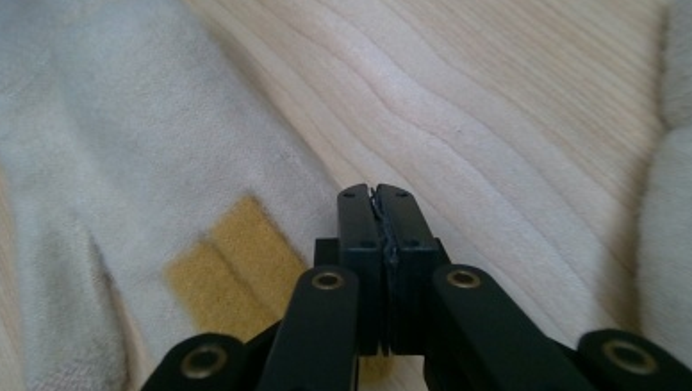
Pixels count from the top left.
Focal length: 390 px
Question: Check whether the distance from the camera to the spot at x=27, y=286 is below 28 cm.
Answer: yes

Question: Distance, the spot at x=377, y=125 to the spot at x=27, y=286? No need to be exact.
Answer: 12 cm

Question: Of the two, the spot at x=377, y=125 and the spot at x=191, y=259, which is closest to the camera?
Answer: the spot at x=191, y=259

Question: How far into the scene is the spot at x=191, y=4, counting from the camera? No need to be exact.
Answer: 15 cm

